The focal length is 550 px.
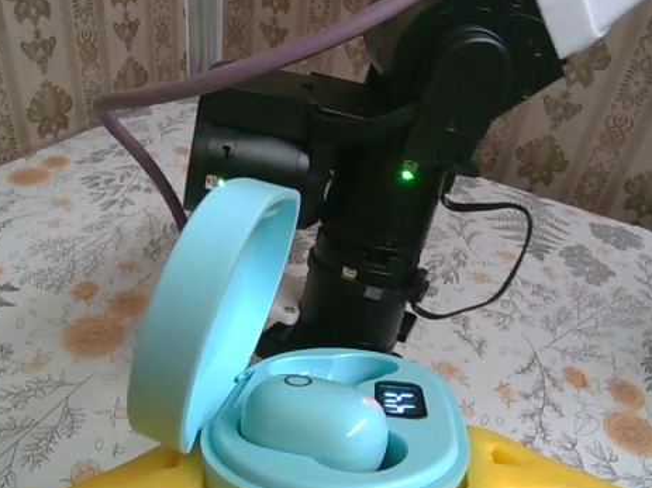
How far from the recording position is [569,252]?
591mm

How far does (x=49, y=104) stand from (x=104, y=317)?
0.38 m

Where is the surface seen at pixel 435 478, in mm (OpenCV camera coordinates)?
(14, 30, 69)

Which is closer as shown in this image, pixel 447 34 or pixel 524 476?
pixel 524 476

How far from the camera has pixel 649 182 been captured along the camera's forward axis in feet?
2.26

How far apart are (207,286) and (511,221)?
2.015ft

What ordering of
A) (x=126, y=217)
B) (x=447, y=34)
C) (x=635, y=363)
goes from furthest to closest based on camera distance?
(x=126, y=217) > (x=635, y=363) > (x=447, y=34)

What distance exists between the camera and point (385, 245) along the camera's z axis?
26.6 cm

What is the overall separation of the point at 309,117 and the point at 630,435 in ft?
1.09

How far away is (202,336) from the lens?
6.3cm

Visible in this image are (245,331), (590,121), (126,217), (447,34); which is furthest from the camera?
(590,121)

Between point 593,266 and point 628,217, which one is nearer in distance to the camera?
point 593,266

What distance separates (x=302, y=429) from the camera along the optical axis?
0.230 ft

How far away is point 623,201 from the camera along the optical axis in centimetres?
71.3

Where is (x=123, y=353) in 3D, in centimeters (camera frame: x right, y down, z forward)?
(-14.8, 8.0, 39.5)

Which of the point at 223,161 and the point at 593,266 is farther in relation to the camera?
the point at 593,266

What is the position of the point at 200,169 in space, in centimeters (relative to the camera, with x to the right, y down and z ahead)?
(-5.5, -3.2, 24.1)

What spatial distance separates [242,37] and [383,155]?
27.12 inches

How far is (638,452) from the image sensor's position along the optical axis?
0.38 meters

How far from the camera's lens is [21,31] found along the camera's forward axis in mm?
610

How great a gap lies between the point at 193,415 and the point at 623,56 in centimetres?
71.5

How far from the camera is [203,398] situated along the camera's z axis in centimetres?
7.7

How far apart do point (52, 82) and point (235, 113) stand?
53.9 centimetres
